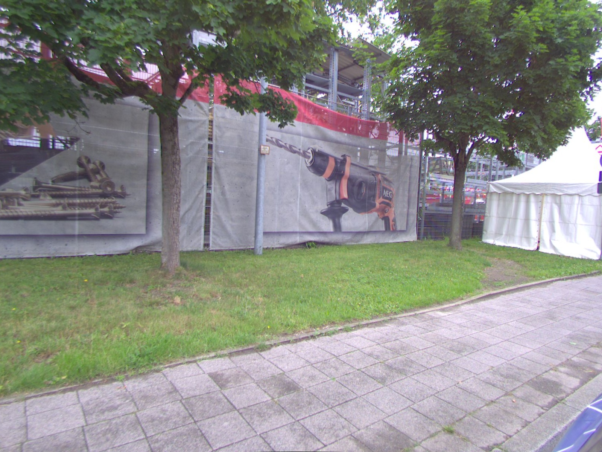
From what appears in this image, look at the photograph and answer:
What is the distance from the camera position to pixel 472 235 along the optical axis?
54.5ft

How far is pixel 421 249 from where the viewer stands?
1040 cm

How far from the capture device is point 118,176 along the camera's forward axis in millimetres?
7572

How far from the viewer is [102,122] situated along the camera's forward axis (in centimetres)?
731

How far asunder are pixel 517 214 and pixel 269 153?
9561 millimetres

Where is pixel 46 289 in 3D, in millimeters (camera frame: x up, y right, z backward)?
(-776, -3244, -4764)

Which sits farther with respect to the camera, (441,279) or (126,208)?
(126,208)

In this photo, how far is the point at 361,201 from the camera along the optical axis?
11.8 metres

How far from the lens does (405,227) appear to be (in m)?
13.1

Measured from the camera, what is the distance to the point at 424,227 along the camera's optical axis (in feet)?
46.4

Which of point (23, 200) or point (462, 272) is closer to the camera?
point (23, 200)

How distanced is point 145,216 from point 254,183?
8.97 feet

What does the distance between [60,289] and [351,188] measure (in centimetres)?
830

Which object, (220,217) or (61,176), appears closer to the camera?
(61,176)

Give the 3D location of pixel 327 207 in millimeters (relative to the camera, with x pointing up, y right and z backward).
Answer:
(519, 787, -10953)

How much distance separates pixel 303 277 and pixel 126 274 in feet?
9.41

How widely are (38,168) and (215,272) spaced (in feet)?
12.4

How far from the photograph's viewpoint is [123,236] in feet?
25.3

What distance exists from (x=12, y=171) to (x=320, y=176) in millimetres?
6976

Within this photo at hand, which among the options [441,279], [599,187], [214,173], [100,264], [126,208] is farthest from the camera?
[599,187]

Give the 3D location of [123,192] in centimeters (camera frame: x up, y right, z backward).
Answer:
(67, -364, -764)

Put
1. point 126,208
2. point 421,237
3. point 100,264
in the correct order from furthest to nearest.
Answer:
point 421,237
point 126,208
point 100,264

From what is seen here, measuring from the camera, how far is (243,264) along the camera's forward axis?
7390 millimetres
